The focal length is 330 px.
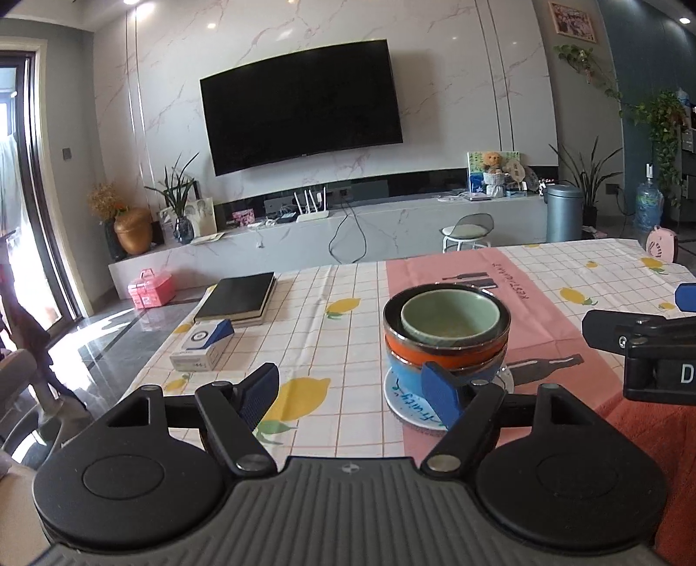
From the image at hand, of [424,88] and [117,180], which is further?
[117,180]

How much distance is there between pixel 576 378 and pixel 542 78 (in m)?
2.365

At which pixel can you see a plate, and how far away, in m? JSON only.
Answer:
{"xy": [406, 403], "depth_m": 0.332}

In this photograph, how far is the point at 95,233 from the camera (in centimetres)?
201.8

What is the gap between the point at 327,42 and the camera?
1644 mm

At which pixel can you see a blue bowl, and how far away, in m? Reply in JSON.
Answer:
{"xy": [402, 377], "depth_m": 0.302}

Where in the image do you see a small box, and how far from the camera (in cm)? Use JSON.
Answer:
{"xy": [202, 346], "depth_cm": 48.5}

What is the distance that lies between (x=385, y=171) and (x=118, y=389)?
1.976m

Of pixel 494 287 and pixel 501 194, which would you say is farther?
pixel 501 194

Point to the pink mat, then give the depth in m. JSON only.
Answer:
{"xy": [543, 313], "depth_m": 0.476}

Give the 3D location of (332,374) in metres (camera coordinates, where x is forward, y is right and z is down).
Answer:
(0.435, -0.023, 0.114)

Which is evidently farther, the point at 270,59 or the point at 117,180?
the point at 117,180

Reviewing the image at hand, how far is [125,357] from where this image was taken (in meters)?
1.397

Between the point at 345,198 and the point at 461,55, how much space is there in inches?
51.13

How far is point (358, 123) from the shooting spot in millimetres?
1804

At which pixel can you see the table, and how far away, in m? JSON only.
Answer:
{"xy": [344, 313], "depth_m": 0.588}

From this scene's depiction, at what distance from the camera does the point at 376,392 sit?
1.278 feet

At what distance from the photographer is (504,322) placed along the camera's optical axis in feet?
0.936

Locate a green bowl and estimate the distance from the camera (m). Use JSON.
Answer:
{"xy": [450, 316], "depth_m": 0.343}

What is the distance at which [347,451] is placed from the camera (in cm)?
31.1

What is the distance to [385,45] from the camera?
5.127 feet

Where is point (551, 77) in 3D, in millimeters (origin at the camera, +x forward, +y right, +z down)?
(1633, 1479, -1556)

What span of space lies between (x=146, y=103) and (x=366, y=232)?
1.946 metres
